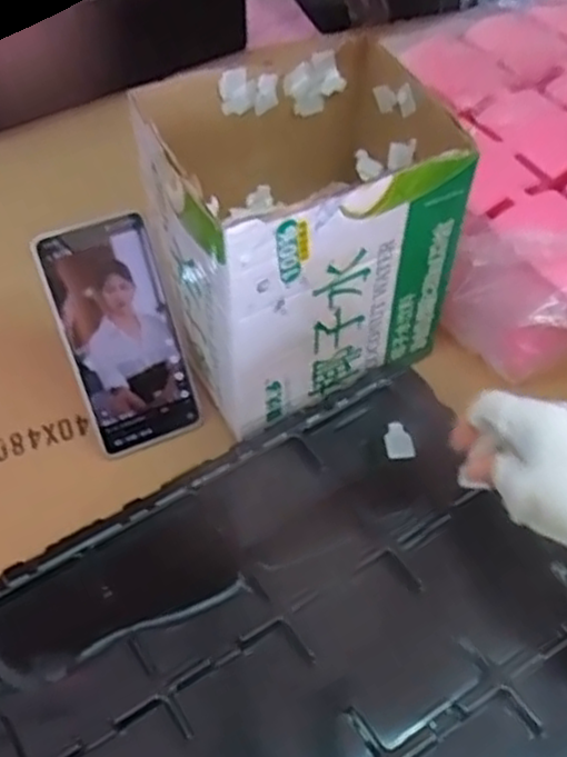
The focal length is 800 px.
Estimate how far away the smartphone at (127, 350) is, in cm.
56.2
